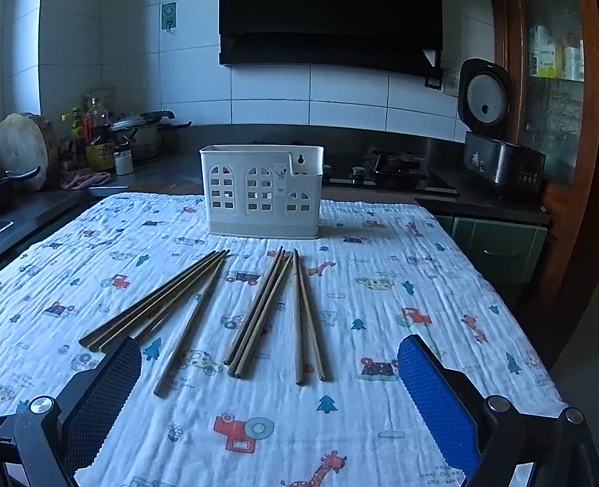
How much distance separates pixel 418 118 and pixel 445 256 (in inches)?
38.47

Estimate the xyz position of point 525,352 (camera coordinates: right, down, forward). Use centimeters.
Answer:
(26.8, 12.3, 28.7)

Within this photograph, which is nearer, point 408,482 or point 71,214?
point 408,482

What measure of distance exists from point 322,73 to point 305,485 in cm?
133.9

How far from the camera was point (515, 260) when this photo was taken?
0.891 m

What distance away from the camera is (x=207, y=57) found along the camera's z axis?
1156mm

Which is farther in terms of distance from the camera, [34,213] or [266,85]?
[266,85]

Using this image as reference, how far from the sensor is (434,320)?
0.342 metres

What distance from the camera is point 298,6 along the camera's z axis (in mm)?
978

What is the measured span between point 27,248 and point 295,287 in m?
0.745

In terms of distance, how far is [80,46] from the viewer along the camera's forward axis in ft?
3.116

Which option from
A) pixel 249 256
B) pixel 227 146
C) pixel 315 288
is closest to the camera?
pixel 315 288

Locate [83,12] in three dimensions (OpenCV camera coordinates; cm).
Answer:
(-92.4, -106.1, 89.1)

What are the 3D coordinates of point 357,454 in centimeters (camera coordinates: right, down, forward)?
(4.8, 15.6, 19.7)

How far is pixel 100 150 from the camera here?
37.51 inches

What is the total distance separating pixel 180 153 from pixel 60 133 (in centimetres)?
54.4

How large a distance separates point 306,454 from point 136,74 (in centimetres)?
154.9

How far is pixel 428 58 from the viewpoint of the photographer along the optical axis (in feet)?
3.553

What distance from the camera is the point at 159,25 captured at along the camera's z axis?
1.075 meters

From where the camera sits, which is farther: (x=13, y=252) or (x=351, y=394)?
(x=13, y=252)

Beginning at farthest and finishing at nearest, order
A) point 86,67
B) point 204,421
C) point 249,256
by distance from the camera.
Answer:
point 86,67, point 249,256, point 204,421

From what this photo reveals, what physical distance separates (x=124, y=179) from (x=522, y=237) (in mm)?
1325

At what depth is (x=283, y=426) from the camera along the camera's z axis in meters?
0.218
